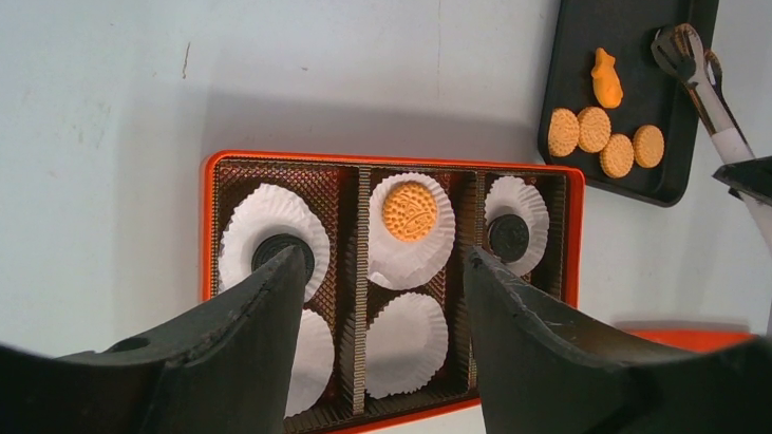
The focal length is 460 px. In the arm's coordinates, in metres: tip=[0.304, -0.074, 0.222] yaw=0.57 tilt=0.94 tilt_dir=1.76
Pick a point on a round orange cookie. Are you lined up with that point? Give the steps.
Round orange cookie: pixel (409, 207)
Going straight down, the gripper lands at: (263, 218)
Error right in the picture ≈ 0.119 m
Error up in the picture ≈ 0.004 m
Picture right, in the arm's axes = (cos(yaw), sin(yaw)) = (cos(0.57), sin(0.57)) = (0.842, 0.540)
Picture up, in the arm's axes = (-sin(yaw), cos(yaw)) = (-0.540, 0.842)
Move = error right × picture right + error up × picture up = 0.119 × (0.842, 0.540) + 0.004 × (-0.540, 0.842) = (0.098, 0.068) m
Target = tip + move = (0.304, -0.074) + (0.098, 0.068) = (0.402, -0.006) m
Length of the move = √(0.098² + 0.068²) = 0.119 m
Lined up (within 0.02 m)? 0.119 ≥ 0.02, so no
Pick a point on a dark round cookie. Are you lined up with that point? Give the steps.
Dark round cookie: pixel (508, 230)
Going straight down, the gripper lands at: (263, 218)
Error right in the picture ≈ 0.227 m
Error up in the picture ≈ -0.021 m
Picture right, in the arm's axes = (cos(yaw), sin(yaw)) = (cos(0.57), sin(0.57)) = (0.842, 0.540)
Picture up, in the arm's axes = (-sin(yaw), cos(yaw)) = (-0.540, 0.842)
Move = error right × picture right + error up × picture up = 0.227 × (0.842, 0.540) + (-0.021) × (-0.540, 0.842) = (0.202, 0.105) m
Target = tip + move = (0.304, -0.074) + (0.202, 0.105) = (0.506, 0.031) m
Length of the move = √(0.202² + 0.105²) = 0.228 m
Lined up (within 0.02 m)? 0.228 ≥ 0.02, so no
